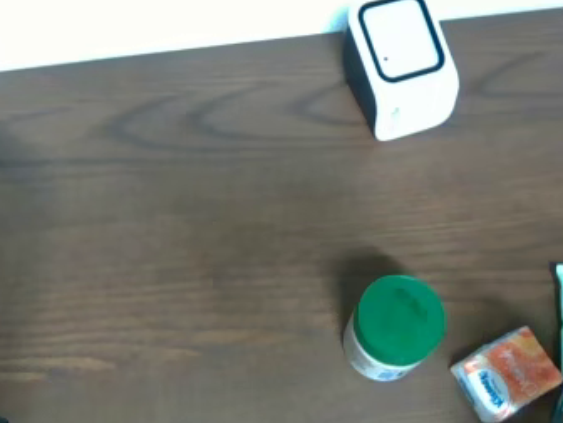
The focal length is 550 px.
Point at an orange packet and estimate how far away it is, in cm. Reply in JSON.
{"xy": [506, 373], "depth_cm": 44.3}
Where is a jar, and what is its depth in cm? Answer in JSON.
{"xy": [394, 331], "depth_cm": 40.6}
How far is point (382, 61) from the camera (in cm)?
52.5
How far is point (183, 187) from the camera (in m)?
0.549
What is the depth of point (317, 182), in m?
0.552
